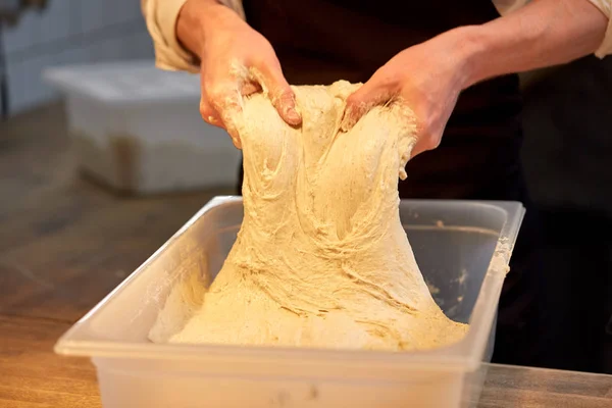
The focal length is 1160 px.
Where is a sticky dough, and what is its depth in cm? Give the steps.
Pixel: (318, 238)
Opposite edges: (294, 345), (352, 85)
Size in the image = √((352 − 294)² + (345 − 85)²) = 266 px
Actual size ≈ 23.3 cm
Distance from the camera = focal length × actual size ÷ size in the image = 1160 × 23.3 ÷ 266 = 101.6 cm
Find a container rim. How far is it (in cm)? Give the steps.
Pixel: (376, 359)
Opposite edges: (54, 347), (499, 294)
Size in the image = √((499 − 54)² + (347 − 294)²) = 448 px
Actual size ≈ 32.3 cm
Distance from the camera = focal length × actual size ÷ size in the image = 1160 × 32.3 ÷ 448 = 83.6 cm
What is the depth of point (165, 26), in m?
1.231
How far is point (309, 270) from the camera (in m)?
1.024
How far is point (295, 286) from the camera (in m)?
1.016
